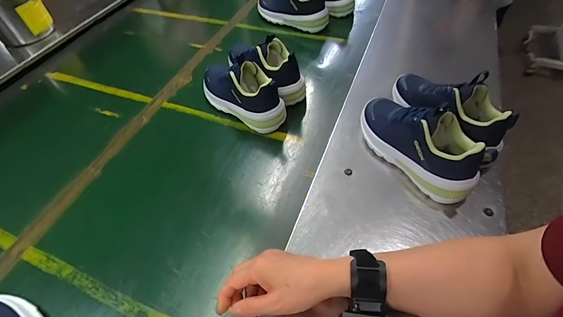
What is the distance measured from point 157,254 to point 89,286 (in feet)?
0.307

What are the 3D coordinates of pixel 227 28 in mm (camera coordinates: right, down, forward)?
(-142, -340, 819)

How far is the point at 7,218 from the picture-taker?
54.9cm

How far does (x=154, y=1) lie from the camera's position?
3.797 ft

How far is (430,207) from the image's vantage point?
0.444 metres

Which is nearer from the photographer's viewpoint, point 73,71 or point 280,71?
point 280,71

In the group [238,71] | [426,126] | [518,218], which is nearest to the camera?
[426,126]

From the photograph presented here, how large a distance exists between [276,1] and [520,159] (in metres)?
1.212

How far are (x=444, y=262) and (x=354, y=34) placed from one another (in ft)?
2.036

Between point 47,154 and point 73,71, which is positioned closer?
point 47,154

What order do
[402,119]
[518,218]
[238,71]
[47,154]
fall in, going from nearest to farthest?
[402,119]
[238,71]
[47,154]
[518,218]

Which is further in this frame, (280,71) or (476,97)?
(280,71)

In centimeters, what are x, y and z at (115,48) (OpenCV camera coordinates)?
(-54.3, -36.0, 102.6)

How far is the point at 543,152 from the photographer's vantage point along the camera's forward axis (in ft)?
4.331

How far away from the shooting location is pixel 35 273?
448 millimetres

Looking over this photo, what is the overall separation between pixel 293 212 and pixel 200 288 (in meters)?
0.168

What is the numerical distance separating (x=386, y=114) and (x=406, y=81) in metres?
0.097

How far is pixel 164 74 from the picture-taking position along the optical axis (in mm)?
1250

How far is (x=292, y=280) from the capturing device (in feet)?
1.069

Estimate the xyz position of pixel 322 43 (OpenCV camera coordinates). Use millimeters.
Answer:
(106, -293, 801)

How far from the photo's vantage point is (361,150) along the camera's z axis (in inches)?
20.29

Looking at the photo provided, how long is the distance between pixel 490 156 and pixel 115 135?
62.6 cm

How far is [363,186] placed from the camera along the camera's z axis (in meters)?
0.471
